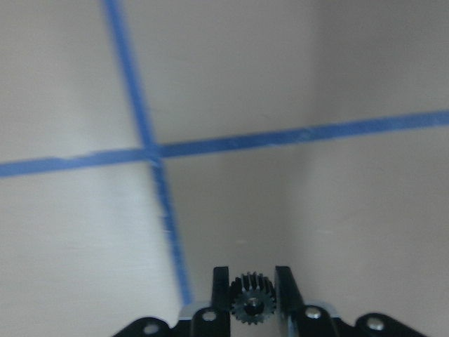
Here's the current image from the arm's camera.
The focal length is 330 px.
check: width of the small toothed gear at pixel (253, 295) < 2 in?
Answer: yep
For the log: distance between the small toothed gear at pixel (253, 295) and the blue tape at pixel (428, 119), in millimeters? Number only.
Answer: 172
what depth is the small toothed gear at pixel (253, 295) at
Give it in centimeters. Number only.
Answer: 13.2
